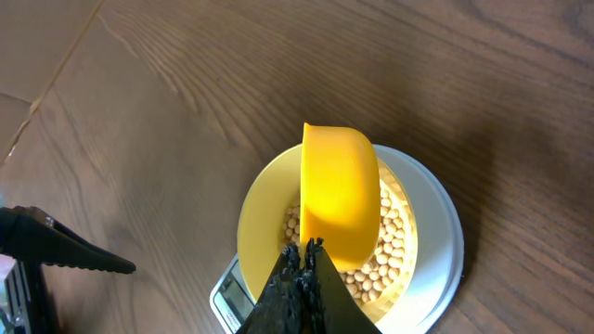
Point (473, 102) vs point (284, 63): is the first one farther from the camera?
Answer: No
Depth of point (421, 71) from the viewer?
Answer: Approximately 10.4 inches
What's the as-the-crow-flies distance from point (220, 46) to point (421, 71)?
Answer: Approximately 10.9 inches
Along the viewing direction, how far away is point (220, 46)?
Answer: Approximately 16.5 inches
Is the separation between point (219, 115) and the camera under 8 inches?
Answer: No
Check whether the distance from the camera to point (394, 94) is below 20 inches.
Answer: Yes
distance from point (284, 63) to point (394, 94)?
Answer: Approximately 5.5 inches
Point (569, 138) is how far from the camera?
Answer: Approximately 7.9 inches
